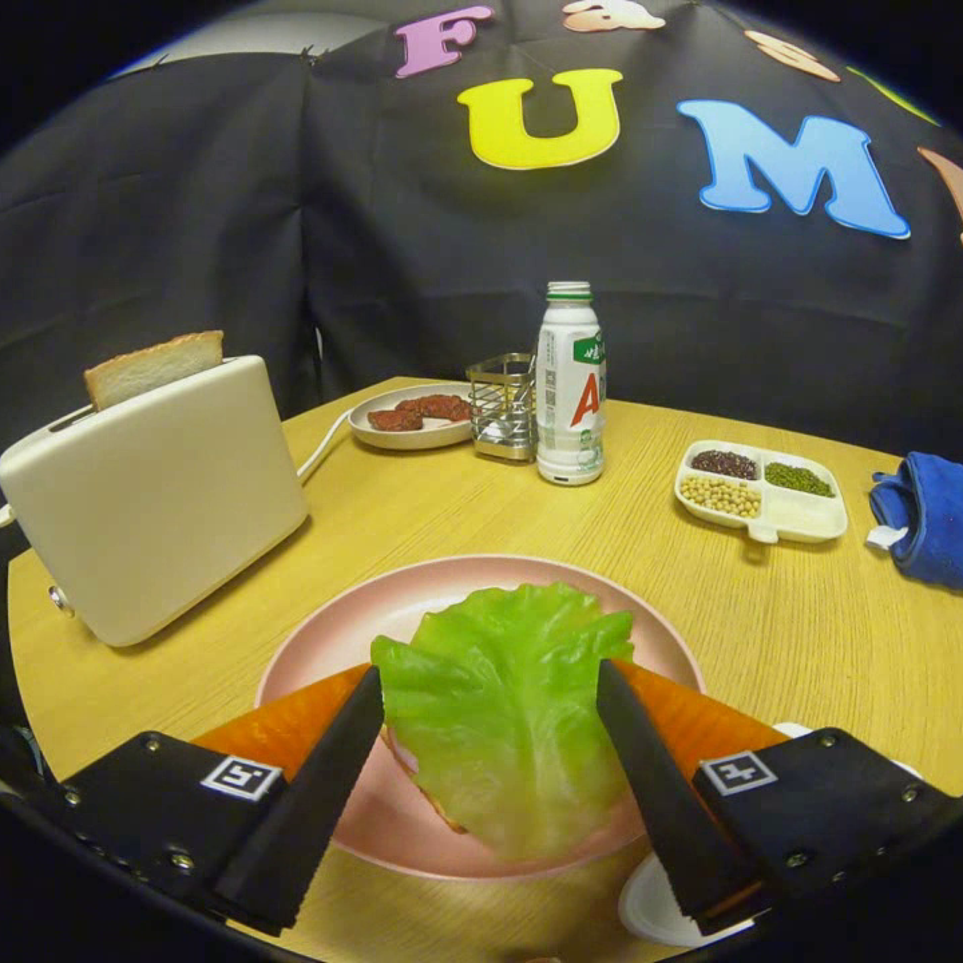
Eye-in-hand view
1. To centre the cream toaster in the frame, would a right or left pan of the camera help? Format: JSON
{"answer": "left"}
2. Suppose a coordinate system puts the white bottle near <570, 388> at a lower x than the cream toaster. Toward which image side, right or left, does x increase? Format: JSON
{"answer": "left"}
3. If the two were slid sideways, each keeping its distance from the camera, until they overlapped in the picture, which of the cream toaster or the white bottle near <570, 388> would be partly hidden? Format: JSON
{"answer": "the white bottle"}
4. Making a collage where they overlap and the real depth order is kept, which of the green lettuce leaf or the white bottle near <570, 388> goes behind? Format: JSON
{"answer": "the white bottle"}
5. If you faced the camera, which of your ears, left or right, would be nearer to the pink plate near <324, 641>? Format: JSON
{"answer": "right"}
